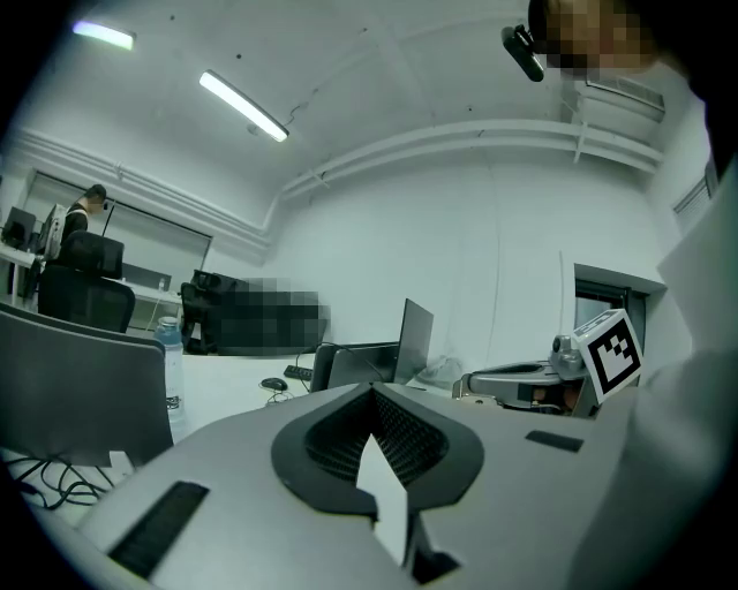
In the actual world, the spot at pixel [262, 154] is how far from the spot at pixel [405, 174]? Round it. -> Best guess: 236 centimetres.
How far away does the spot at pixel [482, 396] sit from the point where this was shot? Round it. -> That's 16 centimetres.
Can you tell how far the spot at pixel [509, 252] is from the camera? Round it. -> About 113 centimetres from the camera.
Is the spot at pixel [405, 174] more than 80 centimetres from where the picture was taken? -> Yes.
